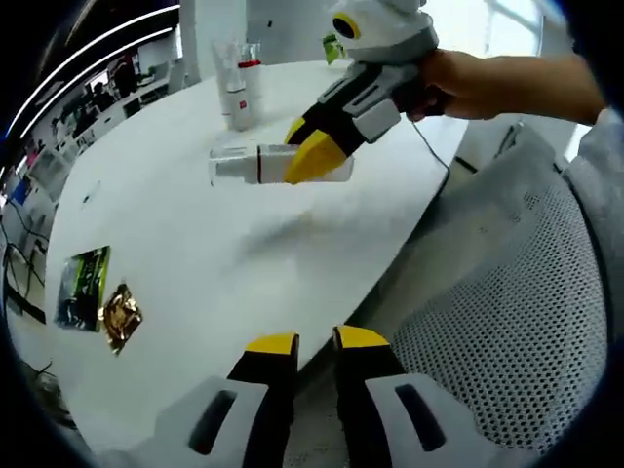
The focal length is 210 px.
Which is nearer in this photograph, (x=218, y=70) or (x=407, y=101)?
(x=407, y=101)

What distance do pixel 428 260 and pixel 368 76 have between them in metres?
0.19

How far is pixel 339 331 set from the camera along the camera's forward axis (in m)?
0.10

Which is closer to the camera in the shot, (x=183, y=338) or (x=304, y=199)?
(x=183, y=338)

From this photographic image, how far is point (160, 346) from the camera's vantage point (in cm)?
12.4

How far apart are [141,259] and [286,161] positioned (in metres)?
0.20

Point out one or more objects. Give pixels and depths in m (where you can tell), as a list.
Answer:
- gold packet [121, 317]
- white table [195, 253]: 0.183 m
- mesh chair [507, 322]
- green packet [82, 287]

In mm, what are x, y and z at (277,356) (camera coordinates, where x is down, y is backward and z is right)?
(54, -79, -17)

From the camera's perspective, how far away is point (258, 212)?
8.59 inches

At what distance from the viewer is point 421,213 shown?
0.23 meters

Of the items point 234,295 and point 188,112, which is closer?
point 234,295

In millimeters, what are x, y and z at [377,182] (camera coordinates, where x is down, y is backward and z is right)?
(-68, -260, 82)

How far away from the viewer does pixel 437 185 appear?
270 millimetres

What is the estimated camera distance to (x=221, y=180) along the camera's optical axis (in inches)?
5.89

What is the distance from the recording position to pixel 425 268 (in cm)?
19.0

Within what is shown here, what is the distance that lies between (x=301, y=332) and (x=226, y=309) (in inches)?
2.58

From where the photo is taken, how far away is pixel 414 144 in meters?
0.34
